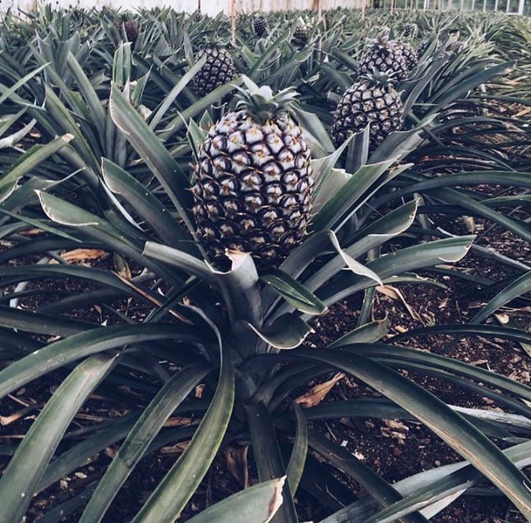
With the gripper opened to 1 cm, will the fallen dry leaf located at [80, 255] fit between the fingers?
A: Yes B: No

B

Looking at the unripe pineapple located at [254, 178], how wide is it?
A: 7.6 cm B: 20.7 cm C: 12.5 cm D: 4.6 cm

C

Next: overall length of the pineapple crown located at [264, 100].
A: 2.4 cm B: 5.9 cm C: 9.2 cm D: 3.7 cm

B

